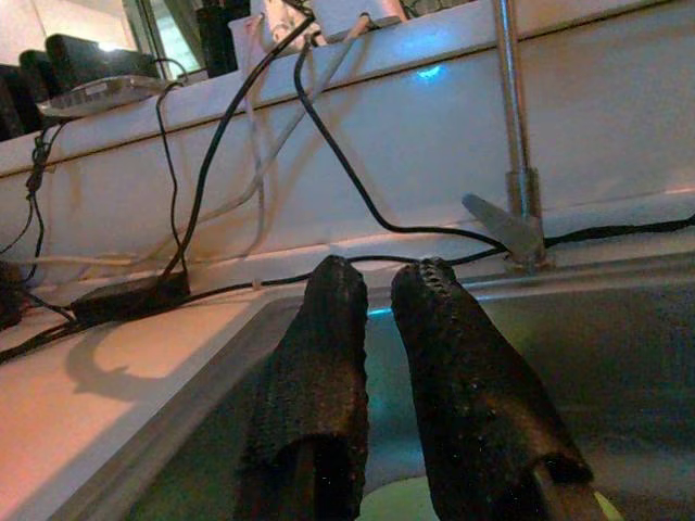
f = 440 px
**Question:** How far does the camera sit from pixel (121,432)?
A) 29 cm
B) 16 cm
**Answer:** A

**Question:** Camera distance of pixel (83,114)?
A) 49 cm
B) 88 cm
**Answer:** A

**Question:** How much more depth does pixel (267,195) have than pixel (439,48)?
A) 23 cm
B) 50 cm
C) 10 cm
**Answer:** C

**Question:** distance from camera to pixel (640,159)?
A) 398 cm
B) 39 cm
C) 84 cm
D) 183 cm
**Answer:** B

